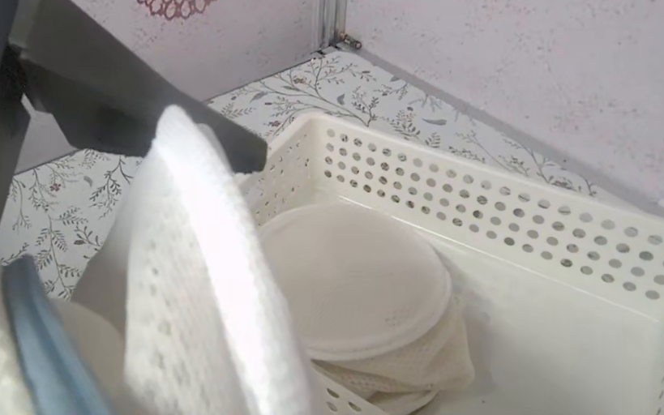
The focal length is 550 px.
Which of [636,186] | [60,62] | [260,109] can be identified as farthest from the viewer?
[260,109]

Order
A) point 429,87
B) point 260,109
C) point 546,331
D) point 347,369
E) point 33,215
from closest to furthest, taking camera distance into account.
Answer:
1. point 347,369
2. point 546,331
3. point 33,215
4. point 260,109
5. point 429,87

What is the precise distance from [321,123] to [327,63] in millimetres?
290

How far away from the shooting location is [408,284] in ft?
1.41

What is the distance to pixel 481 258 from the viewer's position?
53.6 cm

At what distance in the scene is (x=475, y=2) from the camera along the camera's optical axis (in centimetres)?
71.6

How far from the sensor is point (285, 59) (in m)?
0.90

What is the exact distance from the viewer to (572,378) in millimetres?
454

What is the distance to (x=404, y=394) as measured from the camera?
40.9 cm

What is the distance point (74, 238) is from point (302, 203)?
0.24 meters

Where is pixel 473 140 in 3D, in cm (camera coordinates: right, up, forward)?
(15.2, 7.2, 68.6)

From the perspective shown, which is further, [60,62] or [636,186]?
[636,186]

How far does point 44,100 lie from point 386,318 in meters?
0.31

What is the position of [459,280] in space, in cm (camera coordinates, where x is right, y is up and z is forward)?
(10.4, -5.9, 51.8)

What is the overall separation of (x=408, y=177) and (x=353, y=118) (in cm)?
19.4

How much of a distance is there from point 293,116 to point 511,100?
258 millimetres

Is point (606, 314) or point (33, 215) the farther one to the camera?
point (33, 215)

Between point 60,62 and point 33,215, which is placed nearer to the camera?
point 60,62

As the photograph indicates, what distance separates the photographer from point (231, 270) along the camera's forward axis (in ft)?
0.29

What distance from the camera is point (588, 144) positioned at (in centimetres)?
67.9

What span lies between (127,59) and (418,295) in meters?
0.32

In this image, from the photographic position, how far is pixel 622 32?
0.62 m

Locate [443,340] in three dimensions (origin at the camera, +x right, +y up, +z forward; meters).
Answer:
(0.072, -0.088, 0.413)
